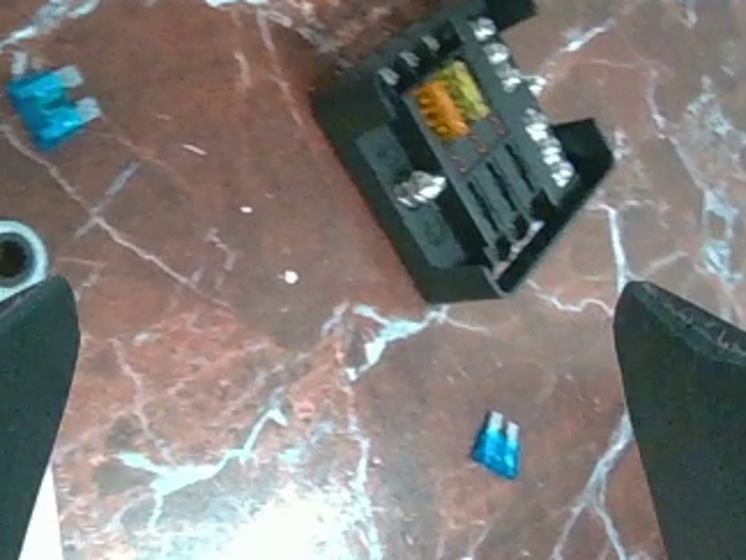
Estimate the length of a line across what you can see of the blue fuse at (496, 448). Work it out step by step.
Real size ≈ 2.0 cm
Edges: (496, 413), (496, 473)
Size in the image = 473 - 413 = 60 px
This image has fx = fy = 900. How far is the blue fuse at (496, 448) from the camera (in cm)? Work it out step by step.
Distance from the camera = focal length * real size / size in the image = 900 * 2.0 / 60 = 30.0 cm
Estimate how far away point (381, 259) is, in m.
0.294
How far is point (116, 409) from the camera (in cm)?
22.9
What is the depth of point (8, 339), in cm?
12.2
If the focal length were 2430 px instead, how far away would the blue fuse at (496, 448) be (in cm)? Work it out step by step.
Distance from the camera = focal length * real size / size in the image = 2430 * 2.0 / 60 = 81.0 cm
